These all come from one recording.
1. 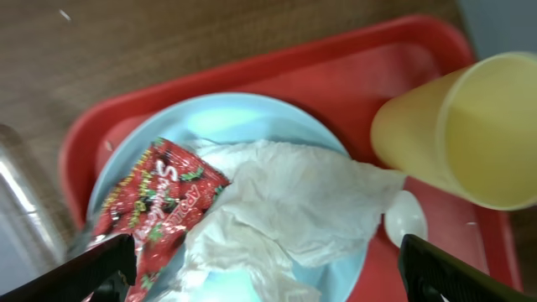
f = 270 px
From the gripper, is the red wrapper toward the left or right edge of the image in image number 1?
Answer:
Left.
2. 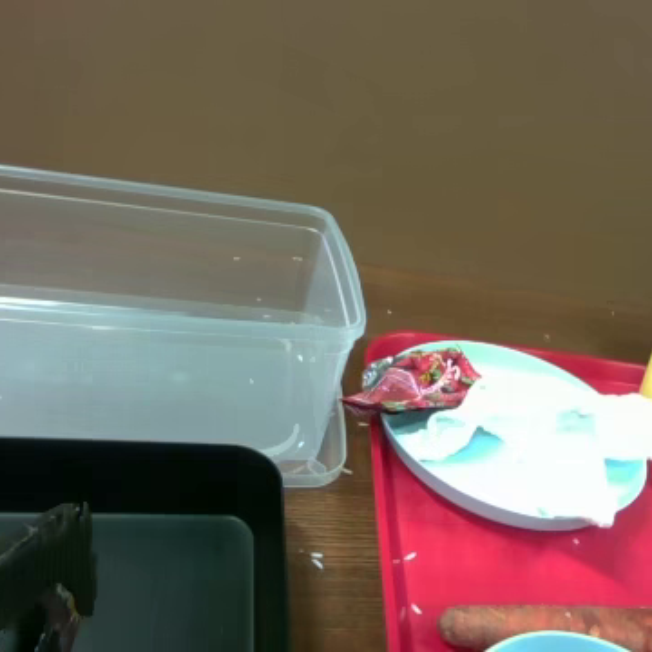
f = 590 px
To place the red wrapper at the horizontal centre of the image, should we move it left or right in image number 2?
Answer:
Left.
